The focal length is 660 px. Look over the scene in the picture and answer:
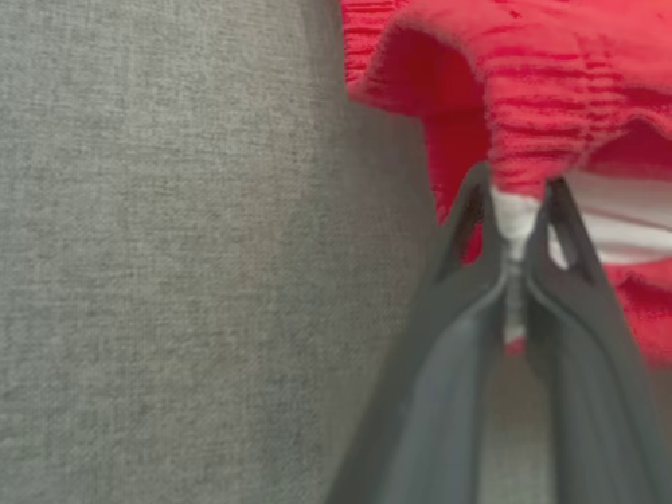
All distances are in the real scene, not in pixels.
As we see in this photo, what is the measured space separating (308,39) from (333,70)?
0.038 ft

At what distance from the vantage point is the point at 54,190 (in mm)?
150

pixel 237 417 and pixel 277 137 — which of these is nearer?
pixel 237 417

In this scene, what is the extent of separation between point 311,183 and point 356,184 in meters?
0.01

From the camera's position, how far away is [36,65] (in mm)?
159

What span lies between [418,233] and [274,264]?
0.04 metres

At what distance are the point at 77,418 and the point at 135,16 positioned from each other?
0.10m

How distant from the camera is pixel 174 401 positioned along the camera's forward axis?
14.5cm

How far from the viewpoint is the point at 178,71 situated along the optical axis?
169 millimetres

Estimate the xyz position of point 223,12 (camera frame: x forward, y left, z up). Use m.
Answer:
(0.181, 0.030, 0.065)

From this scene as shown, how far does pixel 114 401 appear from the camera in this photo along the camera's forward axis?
14.2cm

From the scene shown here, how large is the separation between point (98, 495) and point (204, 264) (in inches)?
1.84

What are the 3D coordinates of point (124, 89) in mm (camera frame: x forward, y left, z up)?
(163, 48, 39)

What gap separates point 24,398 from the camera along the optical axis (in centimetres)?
13.7

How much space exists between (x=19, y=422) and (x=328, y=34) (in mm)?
119

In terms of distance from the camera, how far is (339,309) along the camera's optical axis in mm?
161

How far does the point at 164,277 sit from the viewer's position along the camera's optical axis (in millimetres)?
151

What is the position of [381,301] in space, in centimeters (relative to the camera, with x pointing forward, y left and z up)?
(16.5, -1.1, -1.2)

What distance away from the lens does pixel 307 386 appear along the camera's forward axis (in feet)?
0.50

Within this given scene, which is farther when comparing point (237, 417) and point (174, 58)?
point (174, 58)
